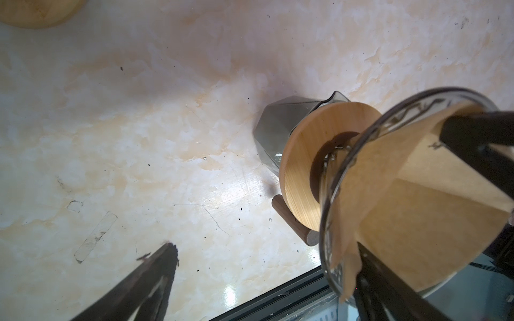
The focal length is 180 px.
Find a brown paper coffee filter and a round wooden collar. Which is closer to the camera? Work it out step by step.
Brown paper coffee filter: pixel (448, 217), depth ~ 10.6 cm
Round wooden collar: pixel (338, 121), depth ~ 12.9 cm
Compare the depths: 10.6 < 12.9
Answer: brown paper coffee filter
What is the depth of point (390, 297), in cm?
6.5
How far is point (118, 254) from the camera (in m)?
0.217
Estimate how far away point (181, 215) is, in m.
0.226
